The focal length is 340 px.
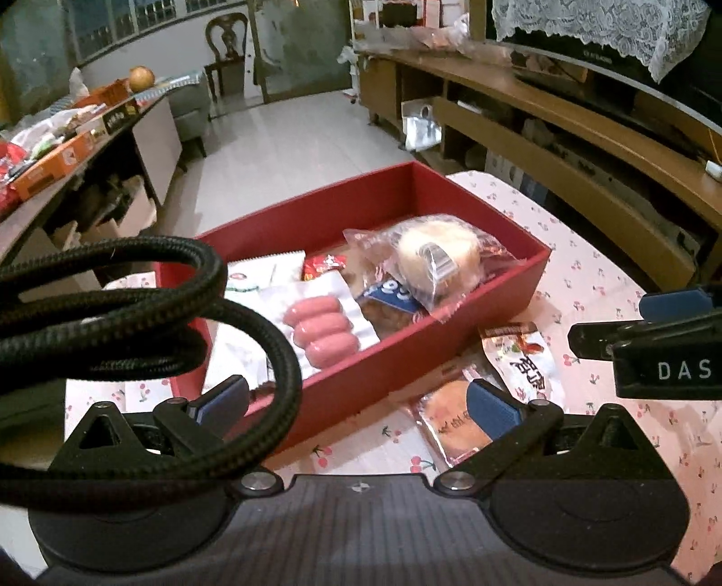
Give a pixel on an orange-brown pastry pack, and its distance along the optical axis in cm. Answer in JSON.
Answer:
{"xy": [451, 419], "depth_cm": 20.0}

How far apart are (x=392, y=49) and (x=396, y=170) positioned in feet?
3.353

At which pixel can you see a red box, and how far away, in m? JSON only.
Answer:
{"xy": [406, 356], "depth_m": 0.209}

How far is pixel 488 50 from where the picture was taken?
0.745m

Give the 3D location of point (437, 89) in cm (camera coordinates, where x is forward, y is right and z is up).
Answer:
(103.8, 28.5, 79.0)

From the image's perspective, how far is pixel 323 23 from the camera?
1864 mm

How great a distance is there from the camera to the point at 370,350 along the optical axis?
187 mm

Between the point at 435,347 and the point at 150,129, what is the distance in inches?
43.57

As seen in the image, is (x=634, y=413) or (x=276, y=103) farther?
(x=276, y=103)

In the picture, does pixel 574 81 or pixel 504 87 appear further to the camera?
pixel 574 81

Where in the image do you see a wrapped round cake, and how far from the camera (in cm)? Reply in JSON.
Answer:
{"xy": [436, 255], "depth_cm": 20.8}

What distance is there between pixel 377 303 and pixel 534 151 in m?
0.438

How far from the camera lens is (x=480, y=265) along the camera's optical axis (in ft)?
0.706

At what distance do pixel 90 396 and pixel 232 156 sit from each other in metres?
1.416

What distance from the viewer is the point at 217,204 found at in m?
1.042

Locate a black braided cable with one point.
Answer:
[136,316]

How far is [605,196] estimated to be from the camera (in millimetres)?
360

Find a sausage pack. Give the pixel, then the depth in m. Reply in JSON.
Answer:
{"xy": [321, 331], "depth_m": 0.226}

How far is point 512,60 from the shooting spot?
0.780m

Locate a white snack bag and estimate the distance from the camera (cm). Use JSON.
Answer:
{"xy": [523, 356], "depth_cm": 23.4}

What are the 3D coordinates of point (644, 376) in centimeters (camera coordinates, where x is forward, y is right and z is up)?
(8.5, 10.0, -2.6)

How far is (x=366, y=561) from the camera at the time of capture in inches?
1.56

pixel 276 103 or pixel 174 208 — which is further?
pixel 276 103
